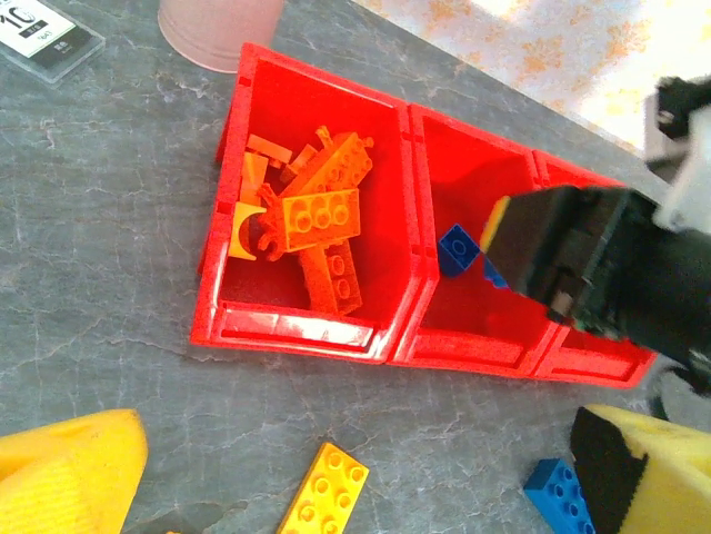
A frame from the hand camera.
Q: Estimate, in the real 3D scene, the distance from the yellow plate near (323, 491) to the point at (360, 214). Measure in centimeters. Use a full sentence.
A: Taking depth into account, the yellow plate near (323, 491) and the point at (360, 214) are 18.6 centimeters apart.
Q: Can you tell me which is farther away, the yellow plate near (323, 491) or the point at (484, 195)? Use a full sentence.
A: When the yellow plate near (323, 491) and the point at (484, 195) are compared by camera distance, the farther is the point at (484, 195).
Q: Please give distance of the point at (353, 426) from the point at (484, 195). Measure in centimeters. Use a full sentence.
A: The point at (353, 426) and the point at (484, 195) sit about 22.8 centimeters from each other.
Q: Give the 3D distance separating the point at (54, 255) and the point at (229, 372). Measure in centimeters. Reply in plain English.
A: Straight-line distance, the point at (54, 255) to the point at (229, 372): 12.0 centimeters.
